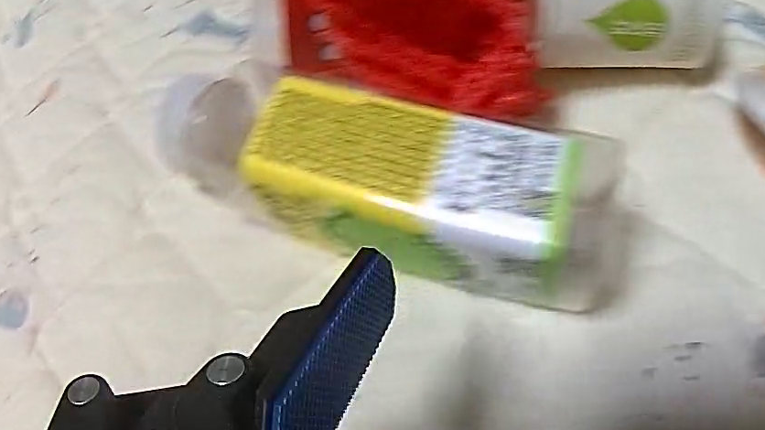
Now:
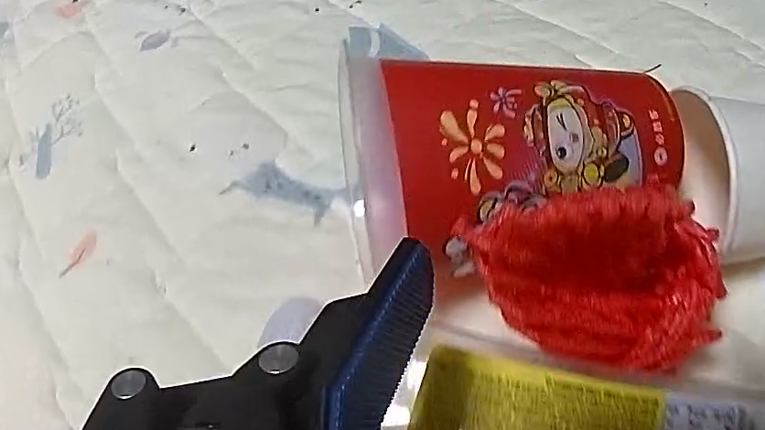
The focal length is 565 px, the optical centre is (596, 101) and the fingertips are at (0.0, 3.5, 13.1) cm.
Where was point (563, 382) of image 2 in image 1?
[371, 102]
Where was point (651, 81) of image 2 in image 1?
out of view
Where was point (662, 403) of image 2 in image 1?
[450, 121]
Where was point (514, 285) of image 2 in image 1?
[338, 21]
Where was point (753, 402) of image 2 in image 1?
[536, 130]
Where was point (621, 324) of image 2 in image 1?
[439, 72]
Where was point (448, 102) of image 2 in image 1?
out of view
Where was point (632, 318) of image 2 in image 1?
[446, 70]
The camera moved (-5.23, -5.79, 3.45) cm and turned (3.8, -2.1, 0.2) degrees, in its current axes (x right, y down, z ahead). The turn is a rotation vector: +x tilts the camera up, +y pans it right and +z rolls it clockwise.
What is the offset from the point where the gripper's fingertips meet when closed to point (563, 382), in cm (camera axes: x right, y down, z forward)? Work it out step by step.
Match in image 1: (371, 102)
Lens distortion: too large to triangulate
Depth by eye ≈ 12.6 cm
Right of the camera ≈ -0.8 cm
Down from the camera ≈ 6.9 cm
From the fingertips = (right, down, depth) − fingertips = (-0.8, 6.9, 12.6) − (0.0, 3.5, 13.1) = (-0.8, 3.4, -0.5) cm
Between the fingers? no
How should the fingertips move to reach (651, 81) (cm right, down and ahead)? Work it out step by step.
Match in image 1: out of view, so can't triangulate
Depth by eye ≈ 21.1 cm
Right of the camera = (x − centre x) × depth ÷ focal length = (651 − 596) × 21.1 ÷ 565 = 2.1 cm
Down from the camera = (y − centre y) × depth ÷ focal length = (81 − 101) × 21.1 ÷ 565 = -0.7 cm
From the fingertips = (right, down, depth) − fingertips = (2.1, -0.7, 21.1) − (0.0, 3.5, 13.1) = (2.1, -4.2, 8.0) cm
Between the fingers? no
